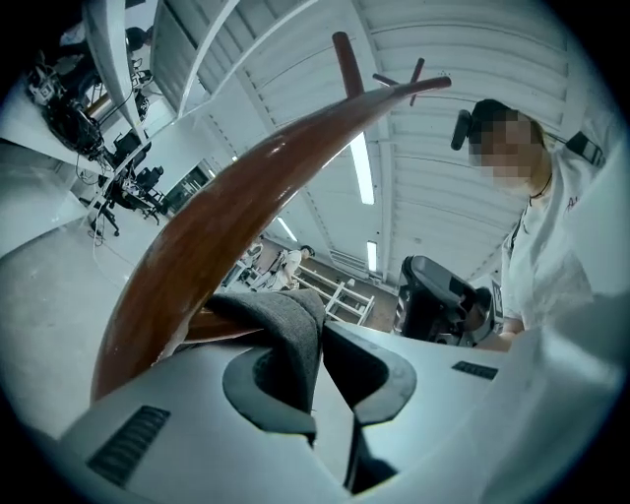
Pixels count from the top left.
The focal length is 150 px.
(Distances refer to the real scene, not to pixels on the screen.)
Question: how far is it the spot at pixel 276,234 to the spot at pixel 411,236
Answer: Approximately 431.9 centimetres.

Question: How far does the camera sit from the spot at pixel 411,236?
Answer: Its depth is about 258.3 centimetres.

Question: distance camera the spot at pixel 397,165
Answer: Depth: 171.3 centimetres.

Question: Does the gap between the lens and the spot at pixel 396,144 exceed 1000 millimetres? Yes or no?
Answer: yes

